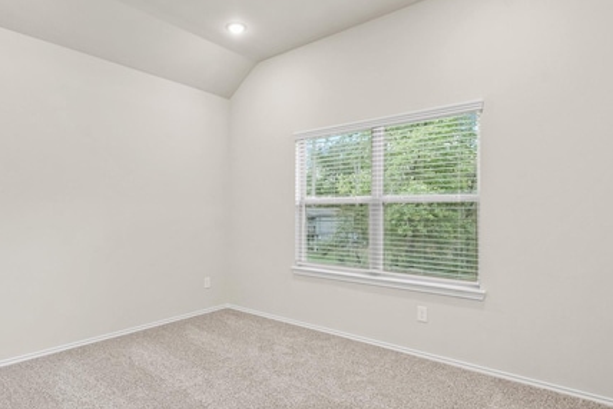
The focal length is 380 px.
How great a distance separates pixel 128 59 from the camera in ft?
11.0

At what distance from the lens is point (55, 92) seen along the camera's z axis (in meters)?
2.93

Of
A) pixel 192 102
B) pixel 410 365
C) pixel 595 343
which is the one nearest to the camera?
pixel 595 343

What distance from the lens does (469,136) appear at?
9.55 feet

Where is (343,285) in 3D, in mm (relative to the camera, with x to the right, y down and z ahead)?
(313, 735, 3481)

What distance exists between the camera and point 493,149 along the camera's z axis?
9.09 ft

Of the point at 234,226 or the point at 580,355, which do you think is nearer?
the point at 580,355

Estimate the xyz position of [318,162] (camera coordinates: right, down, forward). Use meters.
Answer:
(0.10, -0.41, 3.76)

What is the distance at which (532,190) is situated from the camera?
103 inches

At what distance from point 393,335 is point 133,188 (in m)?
2.66

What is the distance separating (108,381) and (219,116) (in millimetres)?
2902

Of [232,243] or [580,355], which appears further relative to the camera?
[232,243]

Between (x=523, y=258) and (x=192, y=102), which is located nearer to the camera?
(x=523, y=258)

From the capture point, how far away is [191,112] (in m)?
4.00

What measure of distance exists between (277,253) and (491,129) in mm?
2223

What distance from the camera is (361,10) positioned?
3.19 metres

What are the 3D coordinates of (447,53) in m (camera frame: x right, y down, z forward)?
(1.03, -1.12, 2.97)

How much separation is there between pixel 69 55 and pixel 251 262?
8.48 feet

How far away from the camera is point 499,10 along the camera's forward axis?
2.76 m

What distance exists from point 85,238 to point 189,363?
4.66ft

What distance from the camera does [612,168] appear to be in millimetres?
2386

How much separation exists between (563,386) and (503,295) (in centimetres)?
61

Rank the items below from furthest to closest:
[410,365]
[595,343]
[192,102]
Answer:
[192,102] → [410,365] → [595,343]
